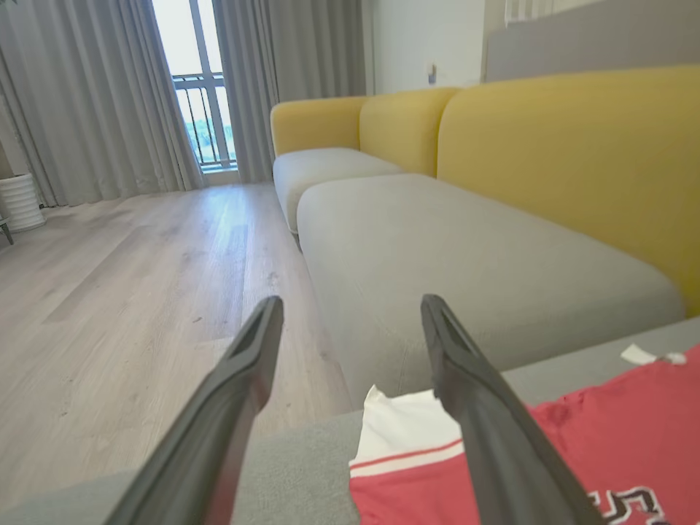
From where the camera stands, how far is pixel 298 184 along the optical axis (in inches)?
62.36

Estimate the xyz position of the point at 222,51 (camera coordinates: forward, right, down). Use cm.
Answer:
(298.8, -106.1, -175.1)

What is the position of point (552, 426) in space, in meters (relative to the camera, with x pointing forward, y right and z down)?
(0.281, 0.165, 0.134)

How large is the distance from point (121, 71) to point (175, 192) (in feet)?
3.320

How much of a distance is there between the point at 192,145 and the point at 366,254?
307.8 cm

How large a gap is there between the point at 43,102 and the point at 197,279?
2.542 m

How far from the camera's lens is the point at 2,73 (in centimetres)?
262.5

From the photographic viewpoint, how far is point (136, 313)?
126.7 centimetres

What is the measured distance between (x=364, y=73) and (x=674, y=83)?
3.039 metres

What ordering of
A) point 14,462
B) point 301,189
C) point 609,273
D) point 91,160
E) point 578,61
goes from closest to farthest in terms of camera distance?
point 609,273, point 14,462, point 578,61, point 301,189, point 91,160

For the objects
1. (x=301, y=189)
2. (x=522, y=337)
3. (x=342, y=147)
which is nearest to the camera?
(x=522, y=337)

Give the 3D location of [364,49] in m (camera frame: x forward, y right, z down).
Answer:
(3.238, 0.126, -1.899)

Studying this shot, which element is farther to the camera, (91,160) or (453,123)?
(91,160)

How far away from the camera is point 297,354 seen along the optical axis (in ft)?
3.277

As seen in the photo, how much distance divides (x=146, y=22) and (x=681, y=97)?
3.460m

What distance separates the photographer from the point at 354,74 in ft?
10.797

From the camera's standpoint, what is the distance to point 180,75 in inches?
122.37

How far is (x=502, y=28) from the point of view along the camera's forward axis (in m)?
1.510

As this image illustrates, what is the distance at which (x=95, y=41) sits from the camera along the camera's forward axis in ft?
9.016

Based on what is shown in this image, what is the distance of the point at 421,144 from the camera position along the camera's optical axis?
1.601m

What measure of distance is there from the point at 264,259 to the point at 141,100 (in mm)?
2291

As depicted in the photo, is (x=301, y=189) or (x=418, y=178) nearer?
(x=418, y=178)

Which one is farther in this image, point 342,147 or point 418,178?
point 342,147
